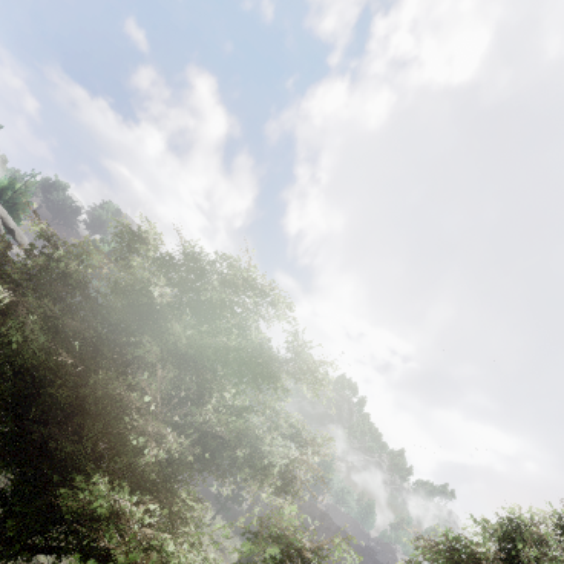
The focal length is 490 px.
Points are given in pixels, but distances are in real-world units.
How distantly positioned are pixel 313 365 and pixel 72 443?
13.9ft

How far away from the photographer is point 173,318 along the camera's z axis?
8.35 meters

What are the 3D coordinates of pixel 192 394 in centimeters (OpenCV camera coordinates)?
(-191, 250, 1046)

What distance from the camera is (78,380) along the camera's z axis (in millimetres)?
7101

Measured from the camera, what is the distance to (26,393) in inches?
294

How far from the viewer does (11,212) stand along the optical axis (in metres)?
29.9

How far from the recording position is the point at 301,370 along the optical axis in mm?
9165

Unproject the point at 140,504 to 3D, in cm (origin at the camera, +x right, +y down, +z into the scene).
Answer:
(-188, 300, 628)

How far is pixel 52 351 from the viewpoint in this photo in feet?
25.1

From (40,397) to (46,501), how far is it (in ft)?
5.28

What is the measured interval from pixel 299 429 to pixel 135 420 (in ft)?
15.5

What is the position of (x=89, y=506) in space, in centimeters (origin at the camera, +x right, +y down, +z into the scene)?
(-230, 273, 570)

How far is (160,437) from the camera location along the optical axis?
6.85 metres

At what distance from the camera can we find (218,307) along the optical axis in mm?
9948

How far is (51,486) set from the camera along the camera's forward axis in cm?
637
